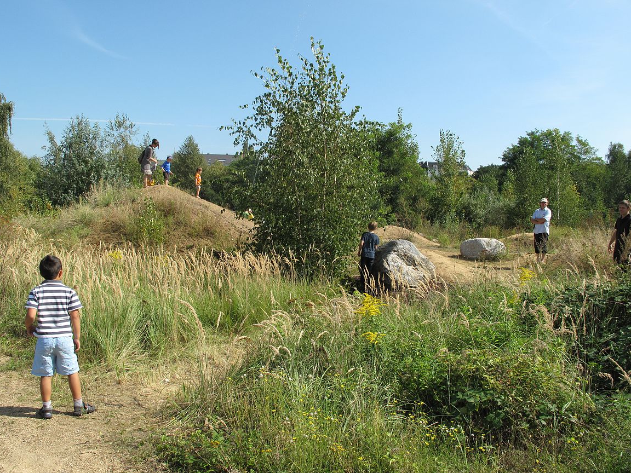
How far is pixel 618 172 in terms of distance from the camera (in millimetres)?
41729

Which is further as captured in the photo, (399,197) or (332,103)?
(399,197)

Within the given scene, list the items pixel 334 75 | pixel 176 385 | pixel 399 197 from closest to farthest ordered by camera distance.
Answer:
pixel 176 385 < pixel 334 75 < pixel 399 197

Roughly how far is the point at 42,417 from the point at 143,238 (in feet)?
29.3

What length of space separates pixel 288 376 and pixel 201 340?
66.9 inches

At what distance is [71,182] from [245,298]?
12.9 meters

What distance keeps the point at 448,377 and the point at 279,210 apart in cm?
612

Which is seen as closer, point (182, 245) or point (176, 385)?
point (176, 385)

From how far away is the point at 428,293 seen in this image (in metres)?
6.19

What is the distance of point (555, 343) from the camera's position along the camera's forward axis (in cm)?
461

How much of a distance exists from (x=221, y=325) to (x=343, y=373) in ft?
10.1

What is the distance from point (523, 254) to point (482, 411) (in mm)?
8477

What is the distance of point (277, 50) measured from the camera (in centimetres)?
897

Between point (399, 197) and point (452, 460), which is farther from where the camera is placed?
point (399, 197)

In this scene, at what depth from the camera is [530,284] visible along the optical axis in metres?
6.42

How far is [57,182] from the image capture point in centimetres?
1703

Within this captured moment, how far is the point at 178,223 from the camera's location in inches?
566

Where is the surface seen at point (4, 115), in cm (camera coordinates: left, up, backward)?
(2157, 837, -3307)

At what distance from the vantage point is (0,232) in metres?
10.6

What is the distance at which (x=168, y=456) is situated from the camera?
361 centimetres

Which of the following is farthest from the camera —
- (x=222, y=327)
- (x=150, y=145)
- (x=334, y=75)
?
(x=150, y=145)

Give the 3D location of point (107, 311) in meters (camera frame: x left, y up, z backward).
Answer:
(2.62, -0.95, -6.02)

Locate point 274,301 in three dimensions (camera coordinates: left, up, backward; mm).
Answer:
(473, -751, -5554)
